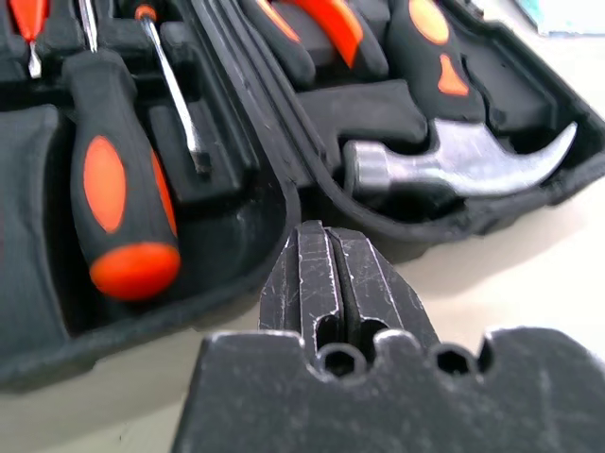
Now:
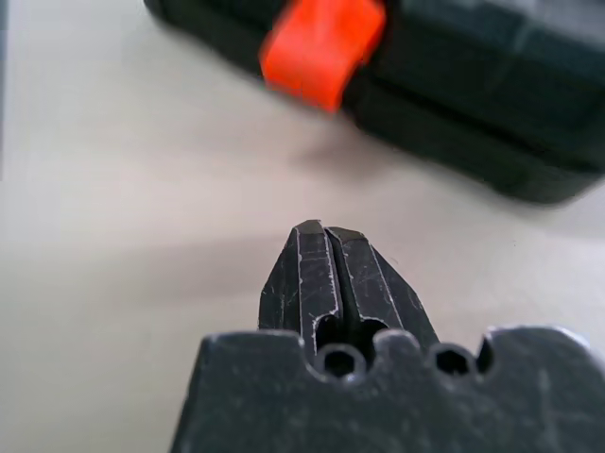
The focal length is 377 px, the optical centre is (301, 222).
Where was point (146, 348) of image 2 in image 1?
out of view
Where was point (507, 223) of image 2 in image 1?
hidden
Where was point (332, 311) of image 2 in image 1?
on the gripper
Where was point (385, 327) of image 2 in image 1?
on the gripper
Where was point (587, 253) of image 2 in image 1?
hidden
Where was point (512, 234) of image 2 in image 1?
hidden
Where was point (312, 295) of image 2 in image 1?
on the gripper
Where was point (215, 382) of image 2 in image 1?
on the gripper
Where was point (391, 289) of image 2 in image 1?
on the gripper
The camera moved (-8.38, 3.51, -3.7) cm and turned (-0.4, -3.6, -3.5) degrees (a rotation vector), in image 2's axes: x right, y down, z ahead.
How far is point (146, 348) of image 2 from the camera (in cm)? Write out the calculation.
Same point in image 1: out of view, so can't triangulate
Estimated depth ≈ 10.7 cm
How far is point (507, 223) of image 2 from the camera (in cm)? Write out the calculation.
Same point in image 1: hidden, so can't triangulate
Estimated depth ≈ 15.1 cm
